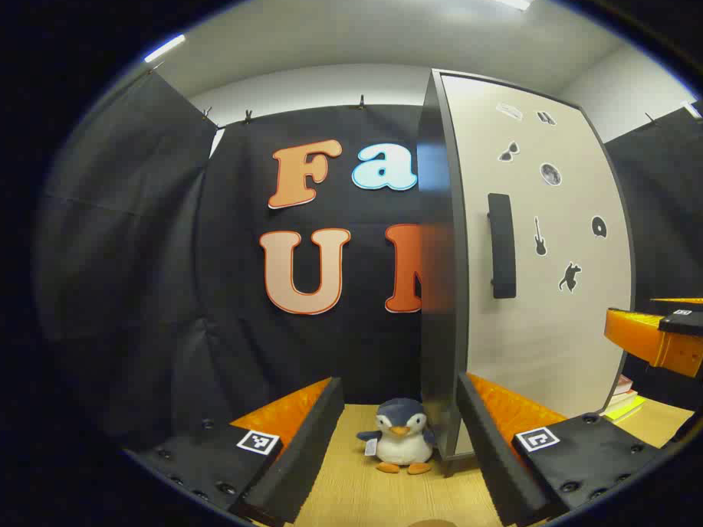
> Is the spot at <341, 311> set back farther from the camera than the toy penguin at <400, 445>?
yes
